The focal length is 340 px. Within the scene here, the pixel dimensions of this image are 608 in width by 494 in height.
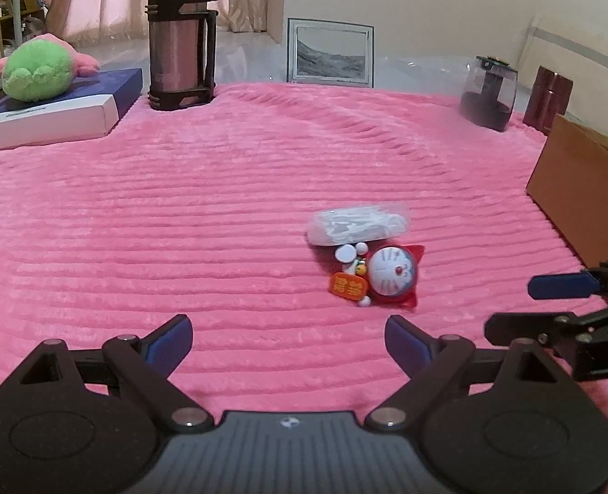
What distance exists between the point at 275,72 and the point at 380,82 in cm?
28.7

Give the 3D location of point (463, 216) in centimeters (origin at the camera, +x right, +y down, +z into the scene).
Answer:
(18.8, -3.5, 37.0)

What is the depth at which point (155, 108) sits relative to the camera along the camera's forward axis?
0.567 meters

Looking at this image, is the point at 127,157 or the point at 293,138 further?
the point at 293,138

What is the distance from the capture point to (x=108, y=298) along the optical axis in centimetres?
23.9

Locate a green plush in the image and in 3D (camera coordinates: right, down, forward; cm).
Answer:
(41, 69), at (-45.8, -31.0, 40.0)

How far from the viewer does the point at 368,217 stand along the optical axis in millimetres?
286

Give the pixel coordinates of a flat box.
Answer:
[48,114]

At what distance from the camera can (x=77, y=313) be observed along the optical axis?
0.728 ft

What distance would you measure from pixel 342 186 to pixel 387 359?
22.2 centimetres

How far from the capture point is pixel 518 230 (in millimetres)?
358

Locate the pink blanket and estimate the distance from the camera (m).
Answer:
(162, 221), 0.316 m

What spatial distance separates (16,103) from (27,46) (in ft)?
0.400

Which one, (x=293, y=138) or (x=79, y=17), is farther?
(x=79, y=17)

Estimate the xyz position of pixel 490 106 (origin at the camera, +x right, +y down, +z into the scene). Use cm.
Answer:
(41.4, -30.5, 62.1)

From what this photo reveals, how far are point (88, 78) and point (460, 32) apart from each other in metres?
1.487

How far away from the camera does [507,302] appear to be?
27.2 centimetres

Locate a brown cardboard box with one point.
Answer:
(594, 194)

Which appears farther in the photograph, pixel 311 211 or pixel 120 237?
pixel 311 211

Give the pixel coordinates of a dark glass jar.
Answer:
[488, 94]

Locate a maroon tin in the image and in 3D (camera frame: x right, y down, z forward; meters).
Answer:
(549,96), at (0.646, -0.383, 0.649)

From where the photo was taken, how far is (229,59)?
0.867 m

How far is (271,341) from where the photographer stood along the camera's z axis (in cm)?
23.3
